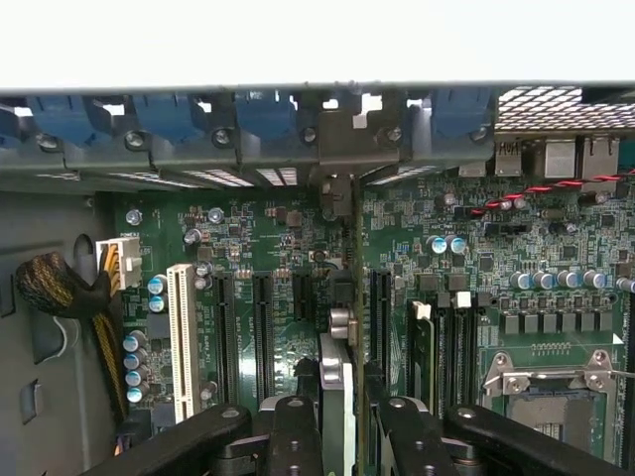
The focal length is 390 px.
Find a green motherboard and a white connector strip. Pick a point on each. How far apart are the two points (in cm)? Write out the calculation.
Green motherboard: at (279, 248), depth ≈ 20.3 cm
White connector strip: at (182, 337), depth ≈ 19.5 cm
Gap in the image plane ≈ 6.5 cm
Depth gap = 20.3 − 19.5 = 0.8 cm
Straight-line distance = √(gap in the image plane² + depth gap²) = √(6.5² + 0.8²) = 6.5 cm
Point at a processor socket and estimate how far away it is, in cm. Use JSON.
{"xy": [546, 396], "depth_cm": 21.4}
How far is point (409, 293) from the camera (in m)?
0.21
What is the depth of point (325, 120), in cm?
9.1
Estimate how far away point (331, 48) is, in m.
0.05
